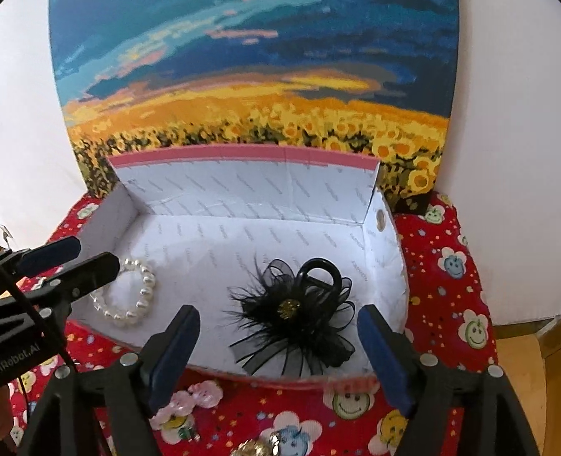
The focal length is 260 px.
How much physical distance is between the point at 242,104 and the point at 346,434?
0.286 meters

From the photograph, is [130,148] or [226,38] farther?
[130,148]

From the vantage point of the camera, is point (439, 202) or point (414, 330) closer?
point (414, 330)

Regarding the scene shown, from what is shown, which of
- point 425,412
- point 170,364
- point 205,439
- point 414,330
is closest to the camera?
point 425,412

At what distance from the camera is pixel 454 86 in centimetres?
17.1

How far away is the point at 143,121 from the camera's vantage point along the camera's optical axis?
247 millimetres

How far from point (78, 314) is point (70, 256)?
0.247ft

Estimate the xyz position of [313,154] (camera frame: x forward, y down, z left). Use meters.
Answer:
(0.197, -0.058, -0.026)

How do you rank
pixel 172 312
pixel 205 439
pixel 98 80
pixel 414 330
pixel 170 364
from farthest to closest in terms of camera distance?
1. pixel 98 80
2. pixel 172 312
3. pixel 414 330
4. pixel 205 439
5. pixel 170 364

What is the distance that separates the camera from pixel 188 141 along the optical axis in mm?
259

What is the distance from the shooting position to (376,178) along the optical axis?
0.644 feet

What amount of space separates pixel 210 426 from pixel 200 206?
215mm

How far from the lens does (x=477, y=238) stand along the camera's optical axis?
32.0 cm

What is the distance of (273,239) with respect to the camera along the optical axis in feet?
0.802

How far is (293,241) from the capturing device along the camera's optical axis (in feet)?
0.790

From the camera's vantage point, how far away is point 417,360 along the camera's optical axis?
68 mm

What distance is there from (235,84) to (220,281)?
0.601ft

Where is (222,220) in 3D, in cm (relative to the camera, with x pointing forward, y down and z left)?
(27.0, -0.9, 6.3)

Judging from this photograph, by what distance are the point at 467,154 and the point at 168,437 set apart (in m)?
0.418

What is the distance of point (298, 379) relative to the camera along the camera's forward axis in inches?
4.48

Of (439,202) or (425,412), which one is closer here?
(425,412)

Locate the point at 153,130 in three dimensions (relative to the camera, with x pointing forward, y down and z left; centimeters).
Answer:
(25.3, -11.5, 14.6)

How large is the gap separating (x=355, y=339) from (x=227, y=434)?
11.5 centimetres
